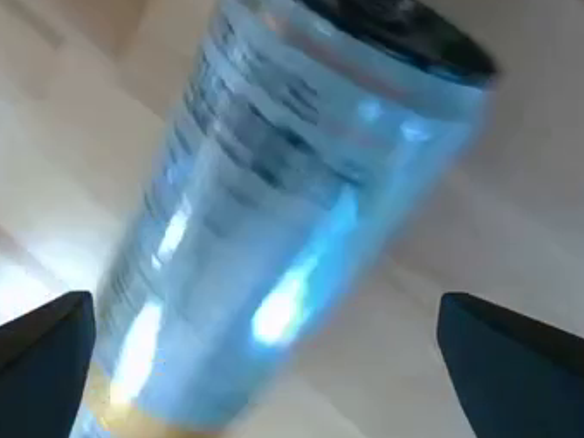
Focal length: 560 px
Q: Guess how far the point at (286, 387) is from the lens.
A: 196 millimeters.
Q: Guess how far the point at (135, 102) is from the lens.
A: 172 millimeters.
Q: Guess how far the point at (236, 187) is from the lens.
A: 115 millimeters.
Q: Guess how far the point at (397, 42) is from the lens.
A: 105 millimeters.
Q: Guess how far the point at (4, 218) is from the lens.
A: 216 millimeters.
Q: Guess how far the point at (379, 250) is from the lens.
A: 163 millimeters.
